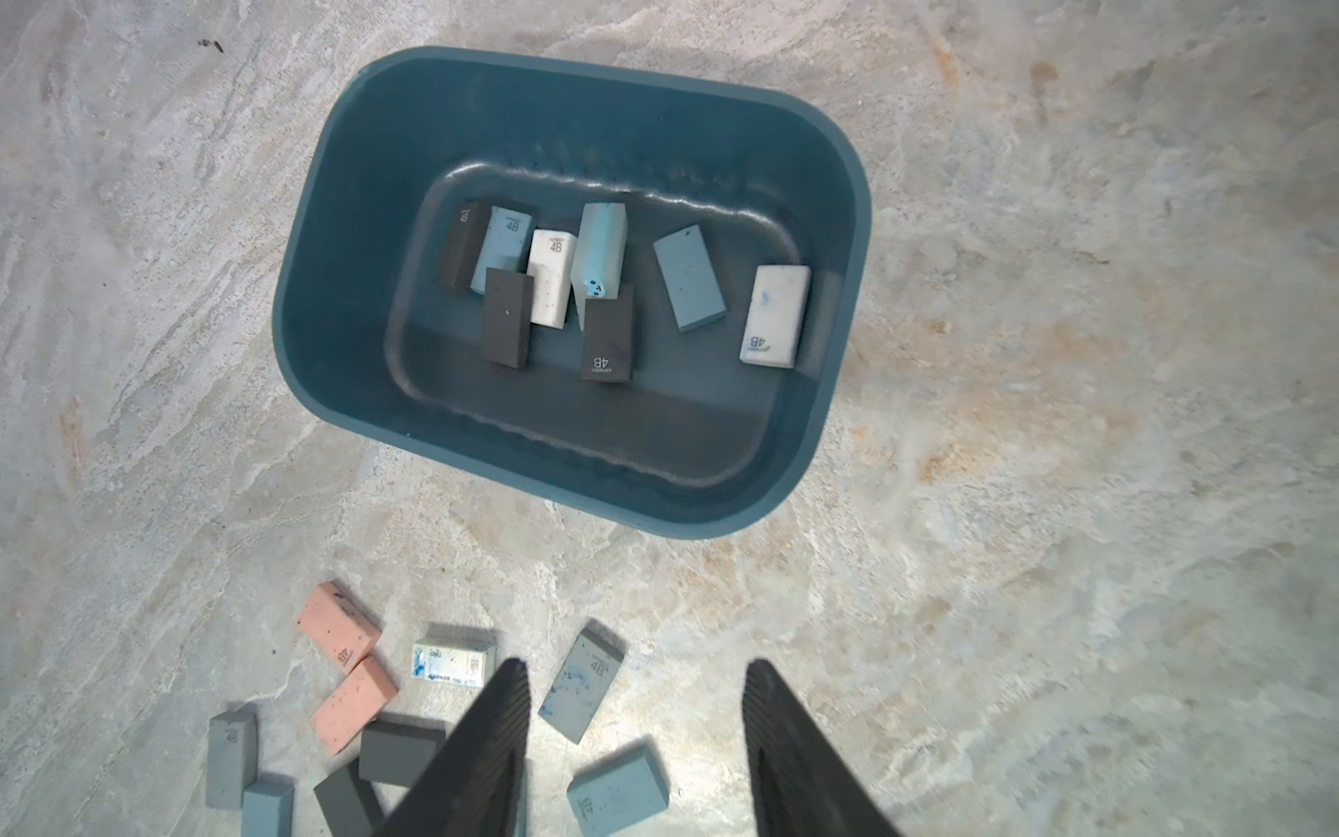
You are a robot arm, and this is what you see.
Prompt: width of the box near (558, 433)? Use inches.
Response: 6.5 in

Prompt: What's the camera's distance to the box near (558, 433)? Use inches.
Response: 9.9 in, roughly.

